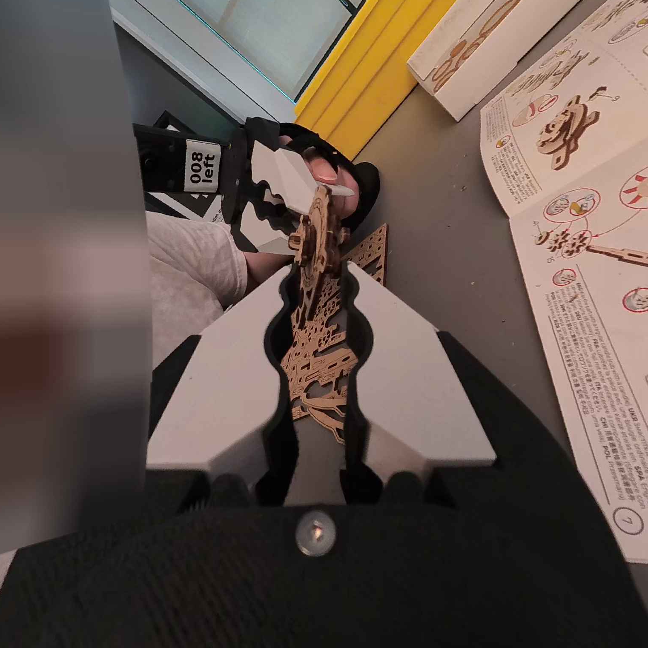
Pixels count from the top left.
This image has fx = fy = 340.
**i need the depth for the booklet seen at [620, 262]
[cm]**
13 cm.

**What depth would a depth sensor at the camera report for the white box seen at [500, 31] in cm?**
24 cm.

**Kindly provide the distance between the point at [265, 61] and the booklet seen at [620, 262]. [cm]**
302 cm.

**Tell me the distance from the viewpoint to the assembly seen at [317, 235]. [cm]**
14 cm.

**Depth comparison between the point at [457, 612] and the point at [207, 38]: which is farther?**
The point at [207, 38].

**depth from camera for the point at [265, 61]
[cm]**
237 cm.

